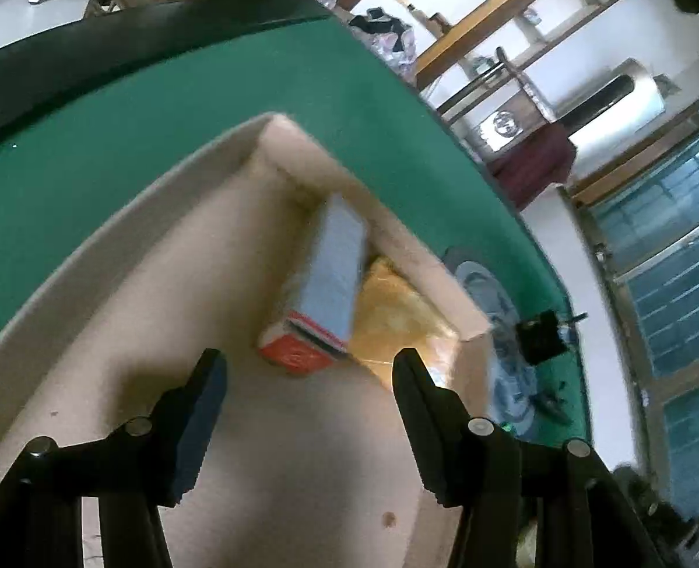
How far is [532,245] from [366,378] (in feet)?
2.002

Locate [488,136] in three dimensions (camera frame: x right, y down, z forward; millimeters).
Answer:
(517, -522, 1152)

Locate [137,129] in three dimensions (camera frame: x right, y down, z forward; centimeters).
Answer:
(-10.1, -7.5, 14.0)

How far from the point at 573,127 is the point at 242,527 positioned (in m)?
2.030

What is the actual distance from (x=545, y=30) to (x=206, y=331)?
2.285 metres

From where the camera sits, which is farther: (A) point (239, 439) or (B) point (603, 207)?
(B) point (603, 207)

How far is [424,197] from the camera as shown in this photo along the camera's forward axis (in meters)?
0.339

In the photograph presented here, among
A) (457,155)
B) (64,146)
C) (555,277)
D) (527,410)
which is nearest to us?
(64,146)

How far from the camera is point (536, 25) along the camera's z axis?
1423 mm

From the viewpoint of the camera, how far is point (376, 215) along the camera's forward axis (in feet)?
0.641

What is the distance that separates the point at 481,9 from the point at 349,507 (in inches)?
85.68

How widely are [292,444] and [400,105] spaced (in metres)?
0.438

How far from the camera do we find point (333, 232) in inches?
6.25

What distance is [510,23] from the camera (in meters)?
1.491

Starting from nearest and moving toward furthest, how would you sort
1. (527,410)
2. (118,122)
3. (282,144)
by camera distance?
(118,122), (282,144), (527,410)

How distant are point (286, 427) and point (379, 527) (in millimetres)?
69

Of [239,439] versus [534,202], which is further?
[534,202]

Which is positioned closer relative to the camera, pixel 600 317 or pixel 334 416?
pixel 334 416

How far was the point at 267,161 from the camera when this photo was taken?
18.0 cm

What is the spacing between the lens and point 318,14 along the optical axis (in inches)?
16.80

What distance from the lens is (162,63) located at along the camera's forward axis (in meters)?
0.168

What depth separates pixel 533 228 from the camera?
6.154 ft

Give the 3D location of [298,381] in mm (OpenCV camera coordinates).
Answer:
(-20, 40, 142)
